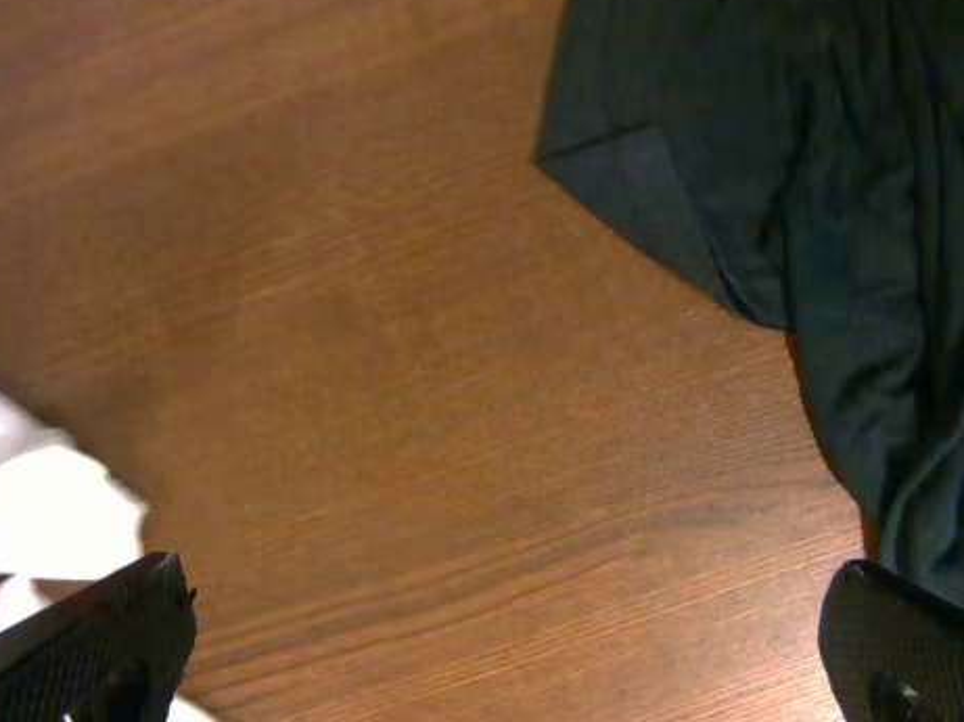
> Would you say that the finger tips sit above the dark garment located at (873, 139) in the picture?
no
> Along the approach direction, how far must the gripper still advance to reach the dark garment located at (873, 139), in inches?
10.4 in
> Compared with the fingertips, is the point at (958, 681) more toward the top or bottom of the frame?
bottom
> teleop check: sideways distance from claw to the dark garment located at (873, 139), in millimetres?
174 mm to the right
